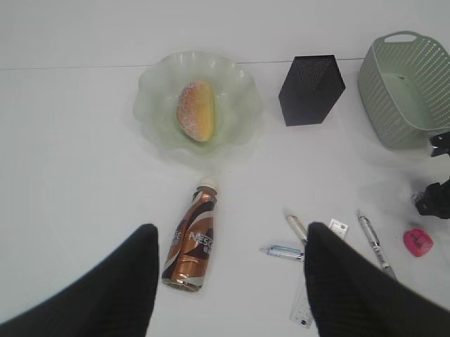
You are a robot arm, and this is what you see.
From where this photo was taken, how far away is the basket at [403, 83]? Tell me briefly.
It's 28.4 inches away.
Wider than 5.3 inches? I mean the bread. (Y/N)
N
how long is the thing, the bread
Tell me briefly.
4.1 inches or so.
